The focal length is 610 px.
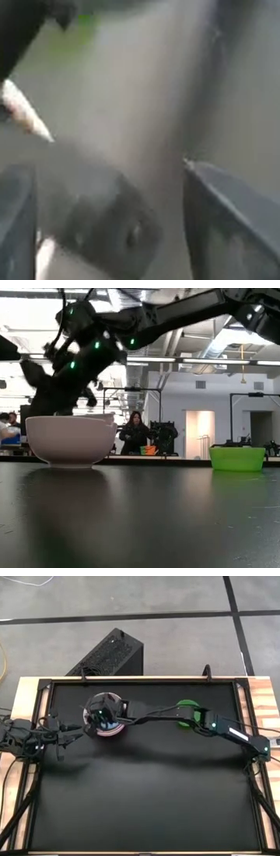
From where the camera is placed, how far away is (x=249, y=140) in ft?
1.451

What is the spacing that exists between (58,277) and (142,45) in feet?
0.797

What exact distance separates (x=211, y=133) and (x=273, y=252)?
0.370 m

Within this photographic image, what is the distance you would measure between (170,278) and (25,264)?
0.266m

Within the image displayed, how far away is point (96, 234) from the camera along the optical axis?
13.1 cm

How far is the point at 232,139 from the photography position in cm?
44.0

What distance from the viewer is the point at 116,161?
16.15 inches

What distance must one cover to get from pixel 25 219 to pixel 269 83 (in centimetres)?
42.9

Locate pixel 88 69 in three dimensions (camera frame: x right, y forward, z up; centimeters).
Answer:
(-4.3, 48.4, 5.7)

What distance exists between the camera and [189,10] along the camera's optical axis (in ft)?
1.877

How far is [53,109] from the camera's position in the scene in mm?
443

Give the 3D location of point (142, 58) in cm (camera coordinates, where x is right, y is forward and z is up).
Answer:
(0.1, 50.3, 6.8)

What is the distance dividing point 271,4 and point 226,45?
97 mm

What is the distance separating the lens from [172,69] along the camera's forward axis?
496mm

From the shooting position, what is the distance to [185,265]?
1.163ft

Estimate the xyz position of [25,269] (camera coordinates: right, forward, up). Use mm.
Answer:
(-17, 90, -19)

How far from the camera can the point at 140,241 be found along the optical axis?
0.148m
